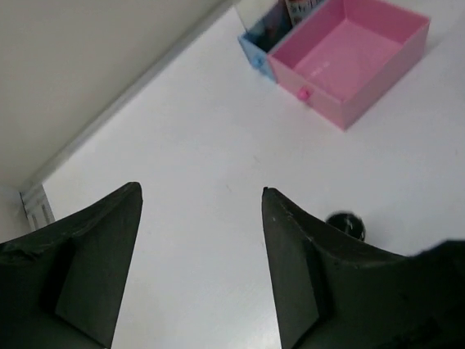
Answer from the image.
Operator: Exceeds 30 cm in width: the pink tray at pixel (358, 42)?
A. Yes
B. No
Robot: B
